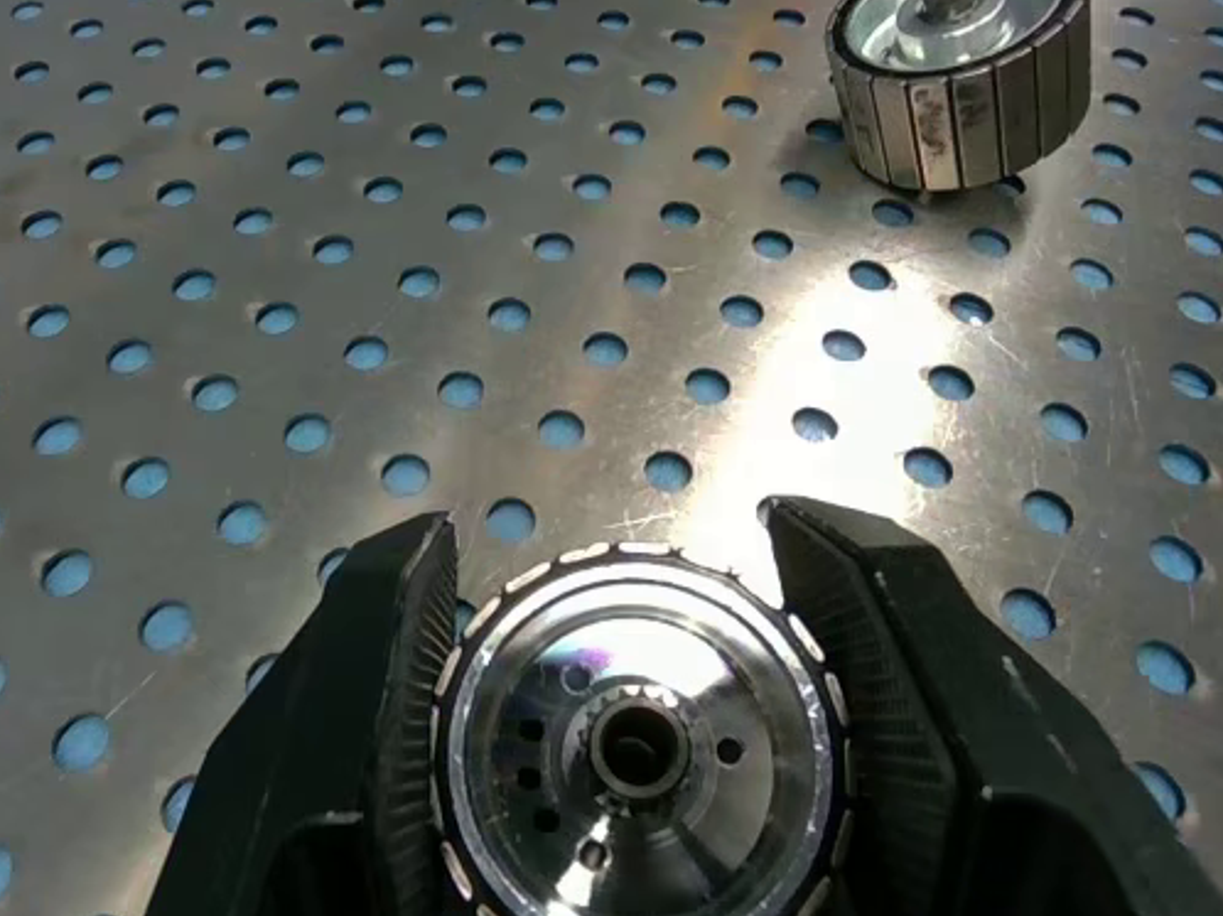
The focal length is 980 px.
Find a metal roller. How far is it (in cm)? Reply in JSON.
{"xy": [958, 45], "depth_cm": 16.6}
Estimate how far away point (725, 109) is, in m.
0.196
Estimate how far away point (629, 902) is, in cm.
7.9
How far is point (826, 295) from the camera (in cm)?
16.3
